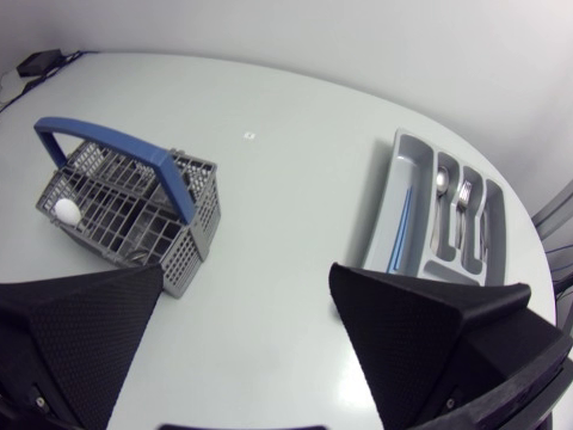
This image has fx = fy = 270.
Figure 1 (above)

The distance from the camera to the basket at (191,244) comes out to 296 mm.
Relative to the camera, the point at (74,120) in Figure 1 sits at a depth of 193 mm.
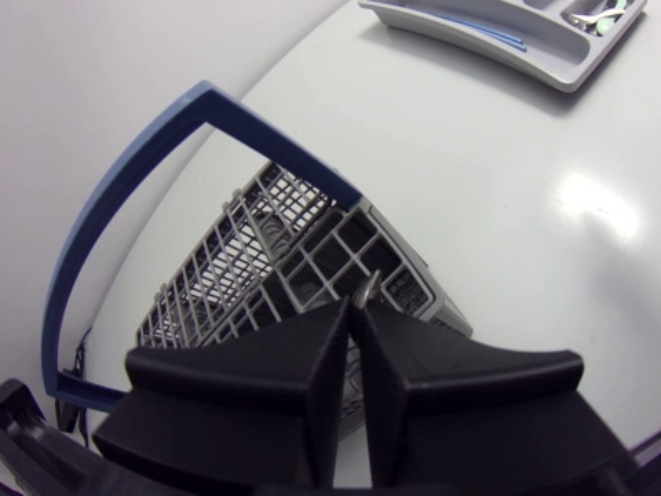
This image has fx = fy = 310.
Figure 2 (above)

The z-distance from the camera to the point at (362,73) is 382 mm.
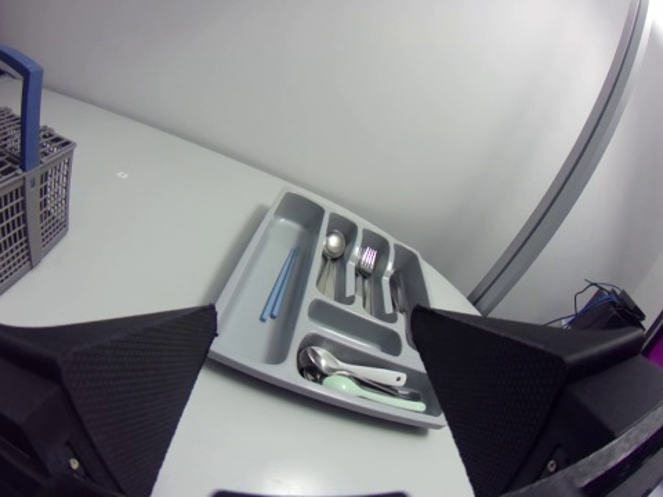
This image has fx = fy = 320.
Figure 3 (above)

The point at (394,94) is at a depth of 644 mm.
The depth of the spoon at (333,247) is 536 mm.
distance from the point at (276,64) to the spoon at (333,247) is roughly 422 mm
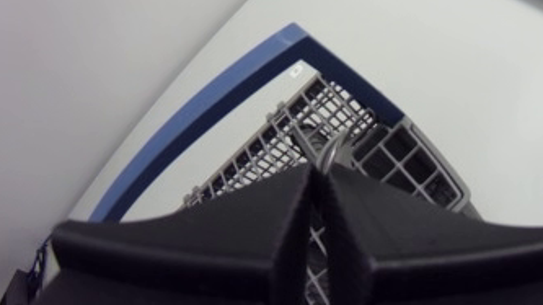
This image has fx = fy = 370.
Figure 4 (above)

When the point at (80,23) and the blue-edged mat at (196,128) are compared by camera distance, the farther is the point at (80,23).
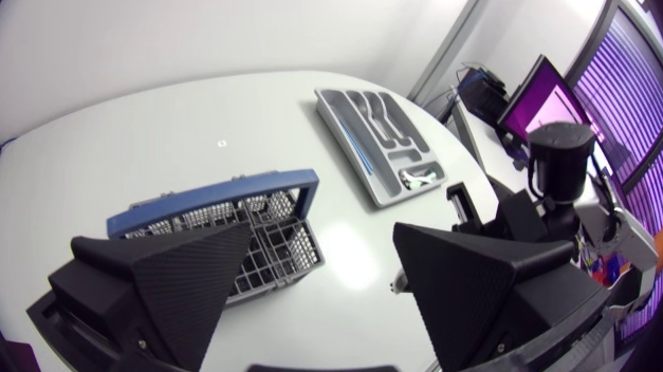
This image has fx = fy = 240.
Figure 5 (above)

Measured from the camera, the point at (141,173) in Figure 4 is 167 mm away.
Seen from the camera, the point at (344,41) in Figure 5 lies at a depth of 753 mm.
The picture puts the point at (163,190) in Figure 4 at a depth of 561 mm.
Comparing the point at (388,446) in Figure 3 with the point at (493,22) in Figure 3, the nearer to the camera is the point at (388,446) in Figure 3.
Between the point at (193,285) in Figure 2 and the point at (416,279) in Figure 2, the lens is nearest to the point at (416,279) in Figure 2.
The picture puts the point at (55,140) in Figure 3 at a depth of 220 mm.
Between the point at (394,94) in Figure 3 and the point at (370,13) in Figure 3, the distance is 199 mm.
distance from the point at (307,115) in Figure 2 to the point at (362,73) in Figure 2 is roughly 98 mm
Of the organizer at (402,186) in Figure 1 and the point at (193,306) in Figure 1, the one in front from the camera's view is the point at (193,306) in Figure 1.
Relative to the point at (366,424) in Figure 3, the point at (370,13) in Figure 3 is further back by 240 mm.
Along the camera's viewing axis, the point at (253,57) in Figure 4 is 158 mm out.
